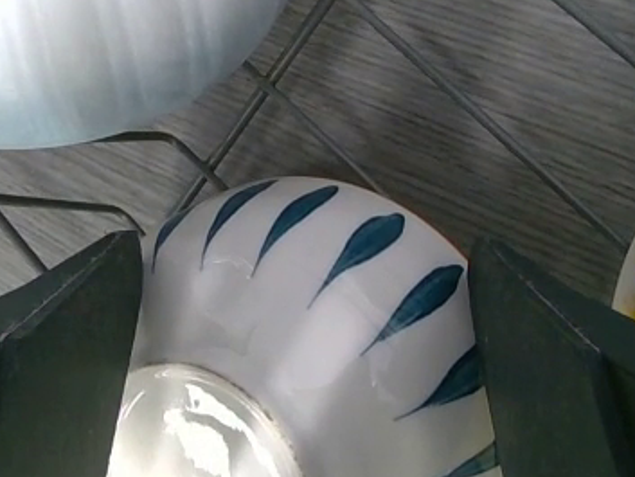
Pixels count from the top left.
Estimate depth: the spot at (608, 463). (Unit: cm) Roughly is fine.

Maybe 8 cm.

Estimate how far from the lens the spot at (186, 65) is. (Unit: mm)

Approximately 128 mm.

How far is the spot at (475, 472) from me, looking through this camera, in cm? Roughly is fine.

Estimated at 13 cm.

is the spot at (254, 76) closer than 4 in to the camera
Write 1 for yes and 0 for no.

0

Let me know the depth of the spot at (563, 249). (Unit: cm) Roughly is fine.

It's 17 cm away.

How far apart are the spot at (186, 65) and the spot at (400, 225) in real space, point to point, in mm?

I get 50 mm.

